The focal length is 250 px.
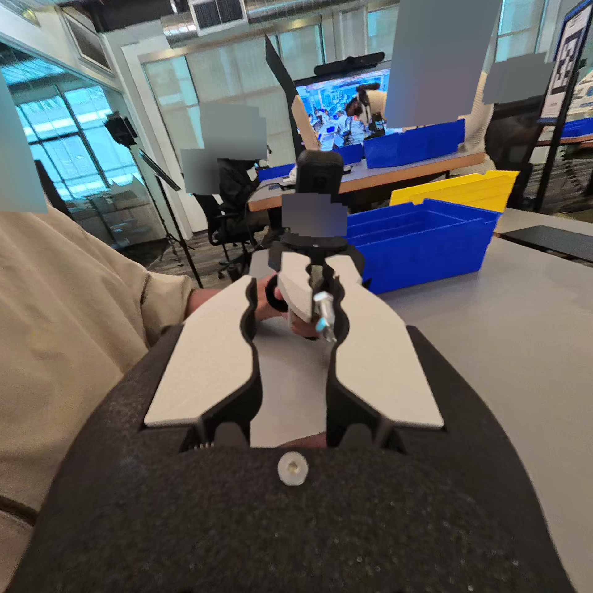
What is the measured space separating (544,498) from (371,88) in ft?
5.792

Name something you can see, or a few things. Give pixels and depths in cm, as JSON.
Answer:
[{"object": "bolt", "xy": [324, 309], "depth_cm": 16.8}, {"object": "black mat", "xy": [552, 240], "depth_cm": 49.7}, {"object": "yellow bin", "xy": [455, 192], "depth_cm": 63.8}]

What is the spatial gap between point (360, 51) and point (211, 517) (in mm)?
5456

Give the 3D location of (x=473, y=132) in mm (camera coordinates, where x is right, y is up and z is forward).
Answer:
(680, 629, 957)

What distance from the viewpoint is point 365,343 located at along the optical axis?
0.276 ft

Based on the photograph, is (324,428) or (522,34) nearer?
(324,428)

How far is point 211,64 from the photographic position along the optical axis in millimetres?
3924

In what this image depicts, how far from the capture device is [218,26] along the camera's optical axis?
319.1cm

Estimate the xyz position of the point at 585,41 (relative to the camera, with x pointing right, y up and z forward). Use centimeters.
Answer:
(81.8, 72.1, 70.4)

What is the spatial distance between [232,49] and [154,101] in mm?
1469

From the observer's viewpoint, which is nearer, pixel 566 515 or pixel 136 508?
pixel 136 508

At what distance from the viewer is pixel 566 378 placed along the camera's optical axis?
0.247 metres

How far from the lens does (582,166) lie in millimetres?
3041

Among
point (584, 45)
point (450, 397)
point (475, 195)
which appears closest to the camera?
point (450, 397)

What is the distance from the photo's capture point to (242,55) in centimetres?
390.0

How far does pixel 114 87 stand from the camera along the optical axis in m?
3.535

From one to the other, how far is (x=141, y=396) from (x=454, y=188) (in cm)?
78.0

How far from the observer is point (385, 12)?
3704 millimetres
